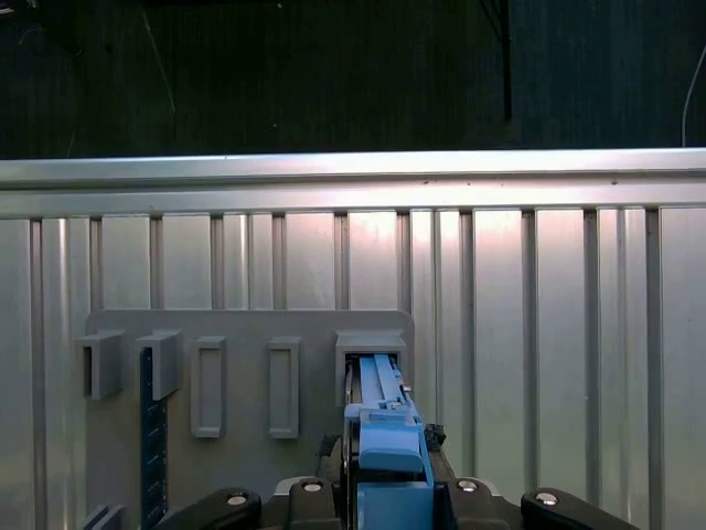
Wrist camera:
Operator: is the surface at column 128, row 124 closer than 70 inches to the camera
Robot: yes
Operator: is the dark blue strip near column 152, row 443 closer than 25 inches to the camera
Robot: yes
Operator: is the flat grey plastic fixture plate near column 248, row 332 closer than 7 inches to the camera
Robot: no
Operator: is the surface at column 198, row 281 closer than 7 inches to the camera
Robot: no
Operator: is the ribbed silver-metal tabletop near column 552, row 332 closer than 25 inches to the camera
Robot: yes
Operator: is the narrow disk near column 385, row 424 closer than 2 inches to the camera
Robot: no
